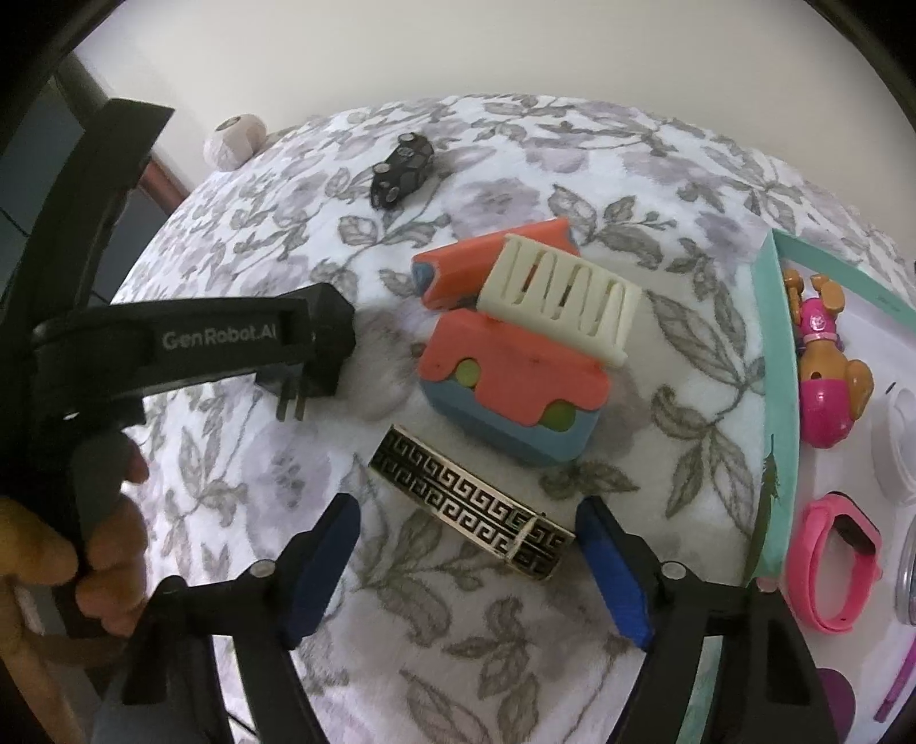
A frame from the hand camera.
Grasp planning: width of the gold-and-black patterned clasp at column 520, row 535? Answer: 2.0 centimeters.
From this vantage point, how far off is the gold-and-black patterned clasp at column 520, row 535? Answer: 11.3 centimeters.
